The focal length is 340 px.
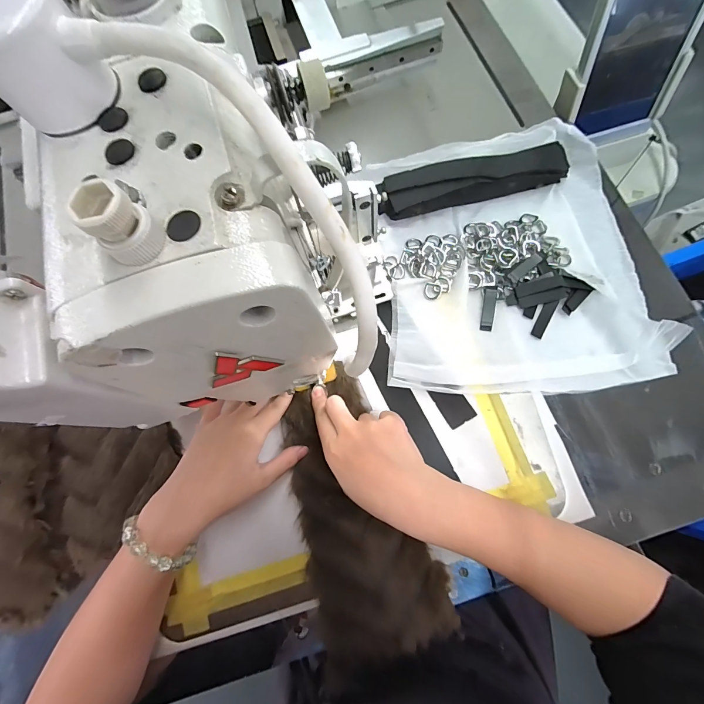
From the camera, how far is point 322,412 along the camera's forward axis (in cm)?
32.9

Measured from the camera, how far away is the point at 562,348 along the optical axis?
35.6cm

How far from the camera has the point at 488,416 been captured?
0.34 m

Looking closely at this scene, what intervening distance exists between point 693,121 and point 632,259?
1825 millimetres

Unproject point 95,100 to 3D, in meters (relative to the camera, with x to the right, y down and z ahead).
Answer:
(-0.101, -0.099, 0.134)

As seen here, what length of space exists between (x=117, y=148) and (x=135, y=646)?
33.5 cm

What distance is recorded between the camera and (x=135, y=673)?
0.27m

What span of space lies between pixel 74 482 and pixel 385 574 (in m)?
0.32

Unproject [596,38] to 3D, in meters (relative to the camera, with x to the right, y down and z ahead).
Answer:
(0.292, -0.374, 0.404)

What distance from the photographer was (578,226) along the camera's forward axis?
0.39m

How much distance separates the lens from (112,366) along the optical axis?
13.2 cm

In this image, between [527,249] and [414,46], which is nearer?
[527,249]

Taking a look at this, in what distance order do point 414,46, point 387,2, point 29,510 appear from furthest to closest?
point 387,2 > point 414,46 > point 29,510

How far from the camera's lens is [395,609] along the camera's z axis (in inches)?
11.82

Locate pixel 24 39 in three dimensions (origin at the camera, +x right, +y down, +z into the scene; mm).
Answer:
(-107, -102, 110)

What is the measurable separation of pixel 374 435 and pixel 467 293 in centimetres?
19.0

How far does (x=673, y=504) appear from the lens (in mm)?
315

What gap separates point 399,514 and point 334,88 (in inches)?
19.70

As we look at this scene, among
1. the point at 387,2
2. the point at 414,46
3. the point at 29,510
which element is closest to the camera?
the point at 29,510

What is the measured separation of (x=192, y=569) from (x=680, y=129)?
2.28 m

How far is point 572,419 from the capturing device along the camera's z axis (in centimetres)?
34.0

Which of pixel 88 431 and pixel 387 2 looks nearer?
pixel 88 431

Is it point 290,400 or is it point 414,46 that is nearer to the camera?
point 290,400
